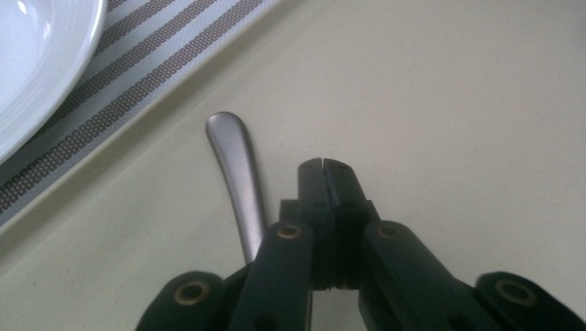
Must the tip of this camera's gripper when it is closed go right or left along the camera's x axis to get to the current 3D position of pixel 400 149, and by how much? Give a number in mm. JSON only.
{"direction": "right", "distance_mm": 42}

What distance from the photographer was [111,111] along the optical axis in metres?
0.152

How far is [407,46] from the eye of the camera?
0.562 feet

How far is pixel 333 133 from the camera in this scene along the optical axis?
0.484 feet

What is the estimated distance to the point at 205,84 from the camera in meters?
0.151

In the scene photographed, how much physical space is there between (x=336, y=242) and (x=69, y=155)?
138mm

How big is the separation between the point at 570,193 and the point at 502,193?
32 mm

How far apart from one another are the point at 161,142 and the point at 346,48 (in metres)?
0.111

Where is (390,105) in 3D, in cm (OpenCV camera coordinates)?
(5.0, -3.1, 15.5)

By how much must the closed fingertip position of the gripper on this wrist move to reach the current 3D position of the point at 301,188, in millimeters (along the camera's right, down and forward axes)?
(-7, -1, -31)

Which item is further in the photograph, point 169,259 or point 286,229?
point 169,259

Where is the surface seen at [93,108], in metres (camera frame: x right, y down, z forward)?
(-0.102, -0.030, 0.153)

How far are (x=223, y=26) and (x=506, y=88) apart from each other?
0.163m

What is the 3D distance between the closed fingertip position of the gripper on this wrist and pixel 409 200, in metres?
0.049

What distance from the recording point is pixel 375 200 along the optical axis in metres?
0.134

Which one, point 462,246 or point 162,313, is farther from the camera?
point 462,246

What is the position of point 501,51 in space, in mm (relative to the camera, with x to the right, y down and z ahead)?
(120, -66, 172)

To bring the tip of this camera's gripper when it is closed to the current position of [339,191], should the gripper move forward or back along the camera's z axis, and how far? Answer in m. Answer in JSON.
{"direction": "back", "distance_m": 0.033}

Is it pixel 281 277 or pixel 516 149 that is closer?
pixel 281 277

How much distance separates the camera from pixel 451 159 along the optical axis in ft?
0.471

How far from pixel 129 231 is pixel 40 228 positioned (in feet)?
0.114

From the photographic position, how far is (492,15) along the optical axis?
0.186 meters

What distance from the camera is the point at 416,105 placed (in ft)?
0.509

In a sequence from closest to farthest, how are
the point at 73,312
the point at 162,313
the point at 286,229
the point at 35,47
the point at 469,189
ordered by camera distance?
the point at 162,313
the point at 286,229
the point at 73,312
the point at 469,189
the point at 35,47

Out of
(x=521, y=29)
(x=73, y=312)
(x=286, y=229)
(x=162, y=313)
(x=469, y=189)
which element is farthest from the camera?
(x=521, y=29)

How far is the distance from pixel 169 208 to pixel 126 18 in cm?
12.5

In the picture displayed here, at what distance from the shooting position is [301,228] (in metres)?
0.069
